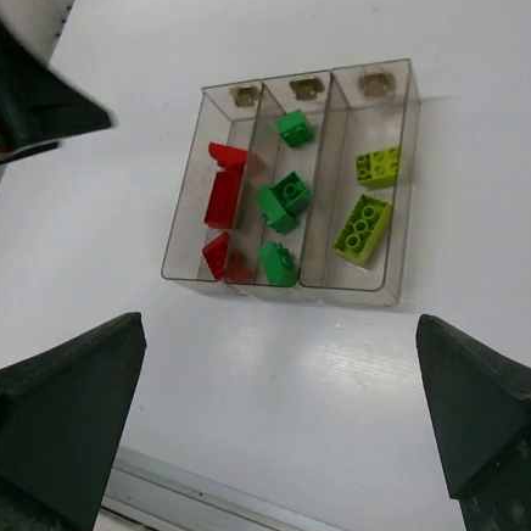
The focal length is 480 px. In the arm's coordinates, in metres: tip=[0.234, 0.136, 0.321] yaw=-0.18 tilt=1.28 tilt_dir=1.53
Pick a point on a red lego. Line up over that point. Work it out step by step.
Red lego: pixel (214, 250)
Where the gripper would land: (438, 406)
Gap right in the picture ≈ -0.215 m
Gap up in the picture ≈ 0.167 m
Picture right, in the arm's axes = (cos(yaw), sin(yaw)) = (cos(-0.18), sin(-0.18)) = (0.984, -0.179)
Picture up, in the arm's axes = (-sin(yaw), cos(yaw)) = (0.179, 0.984)
Move = gap right * picture right + gap up * picture up = -0.215 * (0.984, -0.179) + 0.167 * (0.179, 0.984) = (-0.182, 0.203) m
New position = tip + move = (0.234, 0.136) + (-0.182, 0.203) = (0.052, 0.339) m
Distance to move = sqrt((-0.182)^2 + 0.203^2) = 0.273 m
Lined up already (within 0.02 m)? 0.273 >= 0.02, so no
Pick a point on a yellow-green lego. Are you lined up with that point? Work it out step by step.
Yellow-green lego: pixel (365, 225)
Where the gripper would land: (438, 406)
Gap right in the picture ≈ -0.048 m
Gap up in the picture ≈ 0.166 m
Picture right, in the arm's axes = (cos(yaw), sin(yaw)) = (cos(-0.18), sin(-0.18)) = (0.984, -0.179)
Picture up, in the arm's axes = (-sin(yaw), cos(yaw)) = (0.179, 0.984)
Move = gap right * picture right + gap up * picture up = -0.048 * (0.984, -0.179) + 0.166 * (0.179, 0.984) = (-0.018, 0.172) m
New position = tip + move = (0.234, 0.136) + (-0.018, 0.172) = (0.216, 0.308) m
Distance to move = sqrt((-0.018)^2 + 0.172^2) = 0.173 m
Lined up (within 0.02 m)? 0.173 >= 0.02, so no
